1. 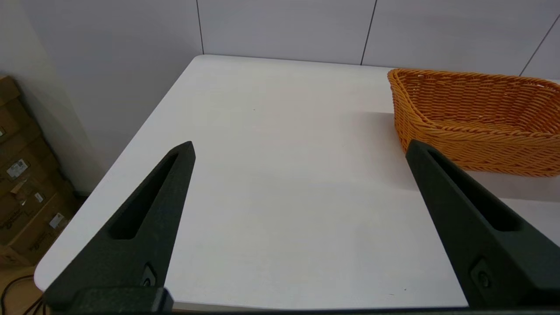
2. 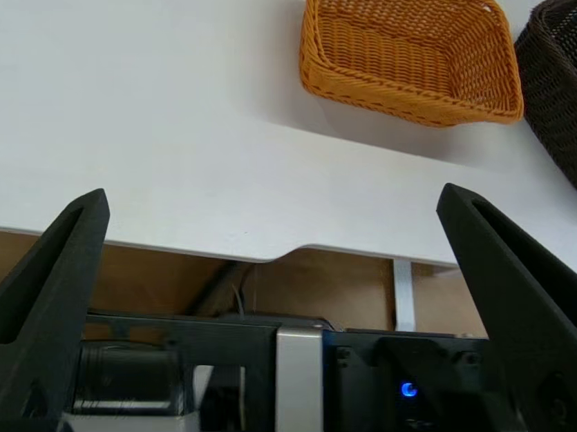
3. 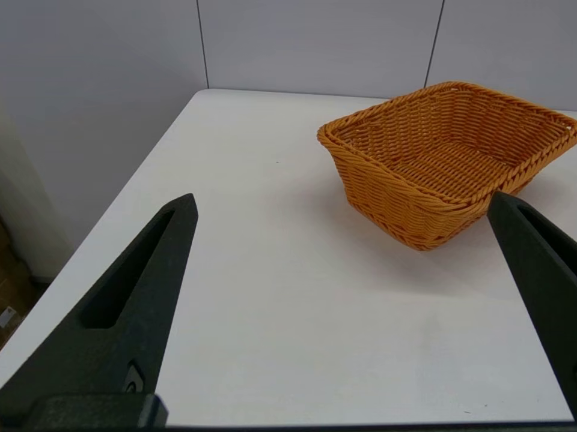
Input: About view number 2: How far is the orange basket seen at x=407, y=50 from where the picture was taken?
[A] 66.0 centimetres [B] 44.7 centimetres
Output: A
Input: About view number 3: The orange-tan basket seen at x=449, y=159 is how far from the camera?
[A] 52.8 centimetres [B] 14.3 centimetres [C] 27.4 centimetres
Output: A
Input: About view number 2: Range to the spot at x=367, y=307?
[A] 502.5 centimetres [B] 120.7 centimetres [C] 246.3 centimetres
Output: B
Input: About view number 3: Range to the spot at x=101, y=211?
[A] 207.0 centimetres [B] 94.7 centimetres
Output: B
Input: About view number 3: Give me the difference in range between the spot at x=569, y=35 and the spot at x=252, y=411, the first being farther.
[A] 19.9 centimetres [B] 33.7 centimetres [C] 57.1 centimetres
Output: B
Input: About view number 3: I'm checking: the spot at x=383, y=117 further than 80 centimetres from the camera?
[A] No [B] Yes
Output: A
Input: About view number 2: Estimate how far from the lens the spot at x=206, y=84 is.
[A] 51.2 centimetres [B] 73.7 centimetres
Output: A
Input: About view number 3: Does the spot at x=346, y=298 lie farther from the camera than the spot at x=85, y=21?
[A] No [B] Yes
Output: A
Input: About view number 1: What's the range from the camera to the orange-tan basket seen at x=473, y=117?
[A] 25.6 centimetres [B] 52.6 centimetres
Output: B
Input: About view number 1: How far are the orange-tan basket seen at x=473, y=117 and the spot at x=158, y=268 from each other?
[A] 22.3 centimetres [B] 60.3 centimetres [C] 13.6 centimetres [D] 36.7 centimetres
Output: B
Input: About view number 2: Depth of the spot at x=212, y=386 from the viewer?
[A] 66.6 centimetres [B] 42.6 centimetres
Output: B
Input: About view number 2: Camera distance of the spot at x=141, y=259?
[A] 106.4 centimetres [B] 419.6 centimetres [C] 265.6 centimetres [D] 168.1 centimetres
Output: A
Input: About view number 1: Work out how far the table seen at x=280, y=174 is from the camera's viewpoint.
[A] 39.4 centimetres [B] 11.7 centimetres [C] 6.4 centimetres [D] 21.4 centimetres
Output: A
